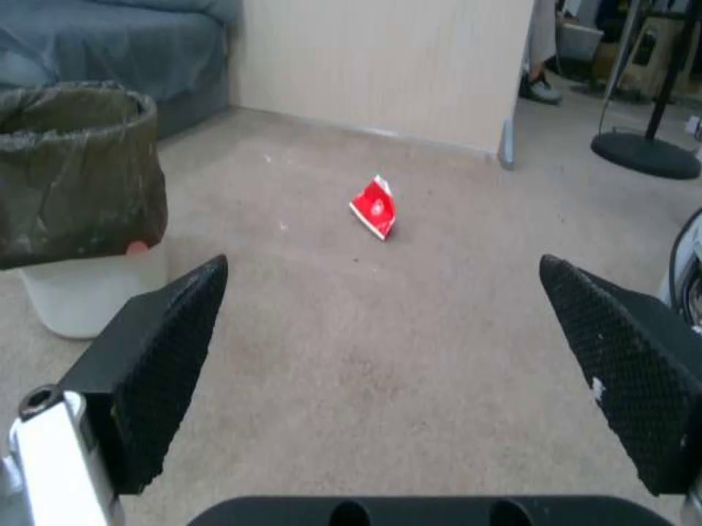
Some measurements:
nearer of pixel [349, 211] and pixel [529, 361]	pixel [529, 361]
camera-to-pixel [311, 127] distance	153 cm
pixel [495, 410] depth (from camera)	53 cm
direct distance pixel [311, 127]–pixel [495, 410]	123 cm
